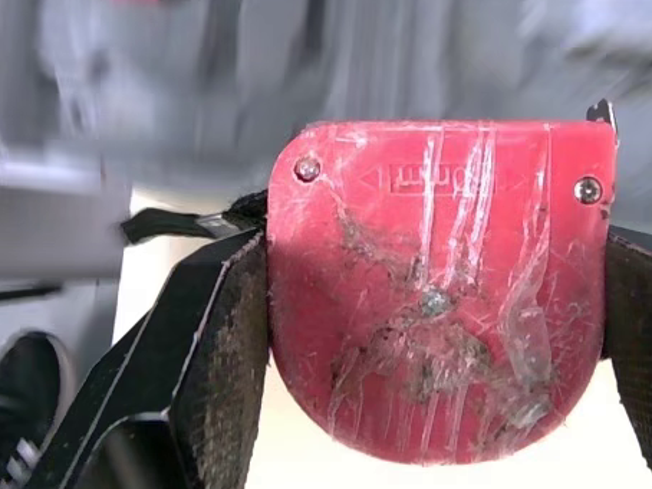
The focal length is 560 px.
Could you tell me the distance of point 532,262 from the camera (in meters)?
0.085

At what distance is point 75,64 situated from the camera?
18.2cm

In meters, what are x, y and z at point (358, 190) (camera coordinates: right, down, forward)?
(0.005, -0.008, 0.088)

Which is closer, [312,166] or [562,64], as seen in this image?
[312,166]

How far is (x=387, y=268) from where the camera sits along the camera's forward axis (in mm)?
87

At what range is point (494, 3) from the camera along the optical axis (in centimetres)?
18.3

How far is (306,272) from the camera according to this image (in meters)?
0.090

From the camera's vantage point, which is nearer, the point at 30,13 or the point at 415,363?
the point at 415,363

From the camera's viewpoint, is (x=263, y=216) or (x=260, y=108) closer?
(x=263, y=216)

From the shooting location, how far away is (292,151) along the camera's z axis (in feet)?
0.296

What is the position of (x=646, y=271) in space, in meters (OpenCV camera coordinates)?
(0.044, 0.004, 0.074)

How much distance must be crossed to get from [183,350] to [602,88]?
0.565 feet

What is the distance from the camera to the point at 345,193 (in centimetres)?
8.8

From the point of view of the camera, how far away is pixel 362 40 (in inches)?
7.12

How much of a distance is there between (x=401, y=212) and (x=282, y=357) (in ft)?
0.100

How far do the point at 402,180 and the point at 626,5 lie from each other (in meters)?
0.150

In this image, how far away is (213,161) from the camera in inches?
7.31

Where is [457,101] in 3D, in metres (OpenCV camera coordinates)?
(0.043, -0.048, 0.182)

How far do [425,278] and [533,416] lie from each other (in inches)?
1.09

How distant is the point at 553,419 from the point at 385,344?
0.029 meters
